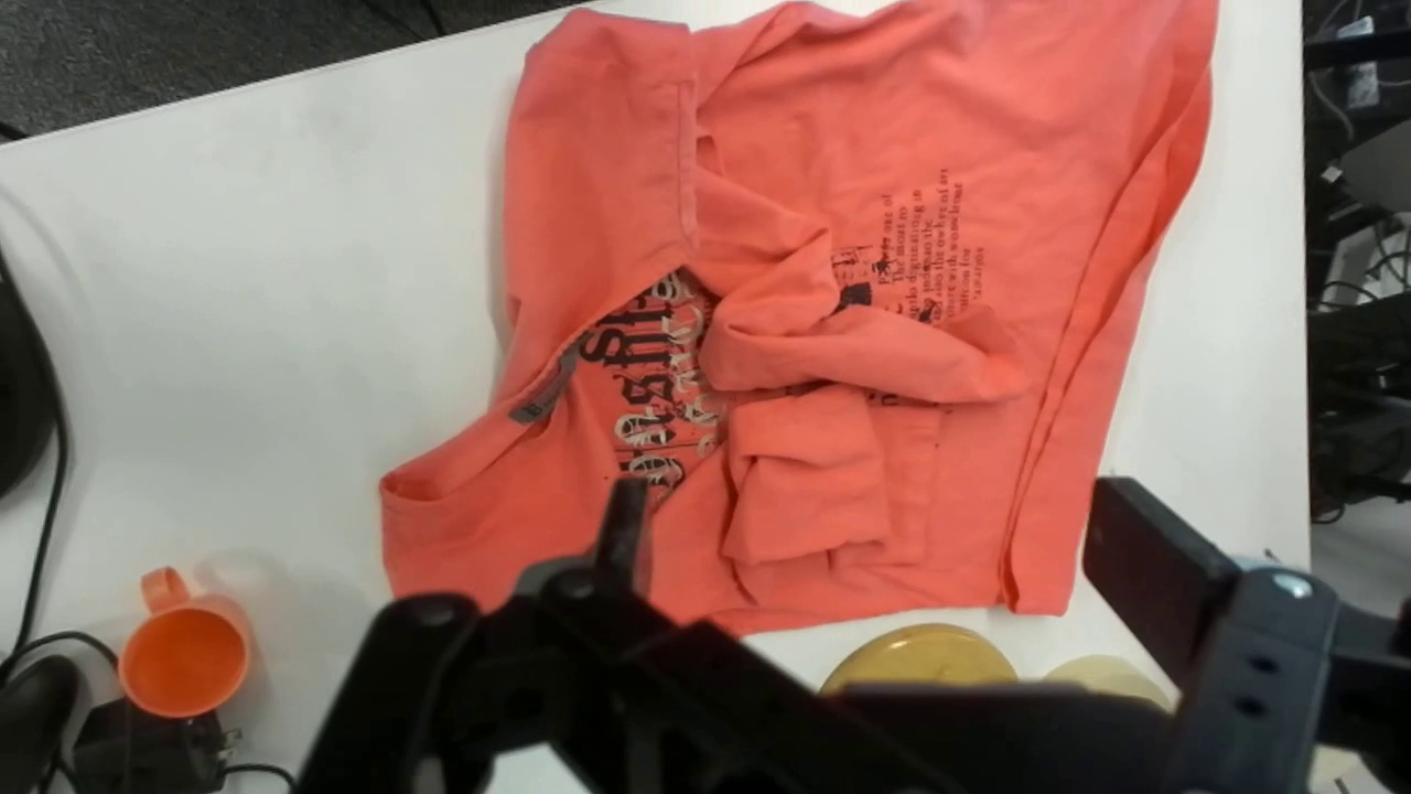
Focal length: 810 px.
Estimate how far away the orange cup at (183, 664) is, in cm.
41.8
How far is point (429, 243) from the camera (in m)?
0.43
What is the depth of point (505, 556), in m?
0.47
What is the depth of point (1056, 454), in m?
0.54
